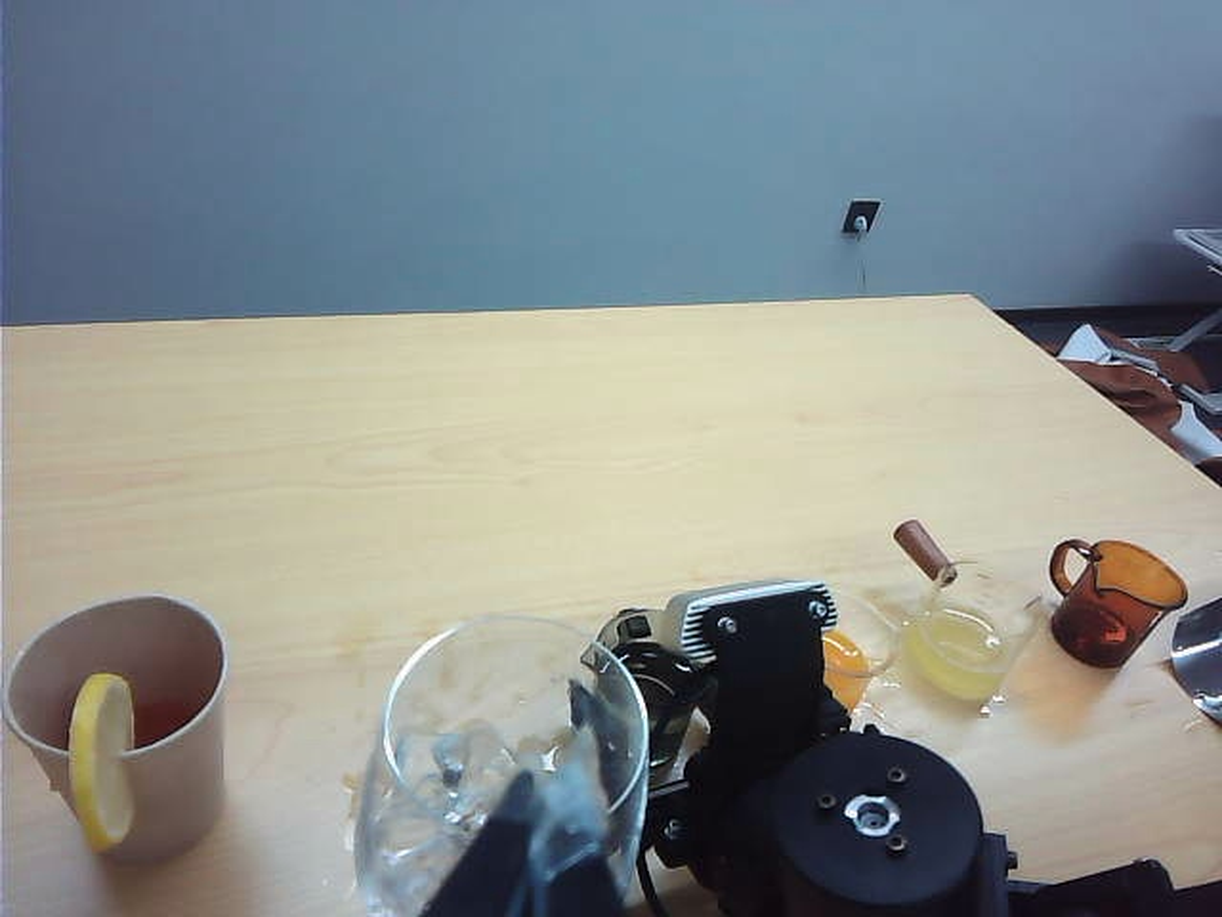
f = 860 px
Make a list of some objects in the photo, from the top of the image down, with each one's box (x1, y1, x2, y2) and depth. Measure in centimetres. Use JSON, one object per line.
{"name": "amber glass pitcher", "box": [1050, 539, 1188, 669], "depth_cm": 52.6}
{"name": "glass cup with orange liquid", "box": [823, 590, 899, 713], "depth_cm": 52.7}
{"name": "beige cup", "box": [4, 596, 227, 862], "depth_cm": 36.2}
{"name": "lemon slice", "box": [69, 672, 134, 852], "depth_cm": 28.4}

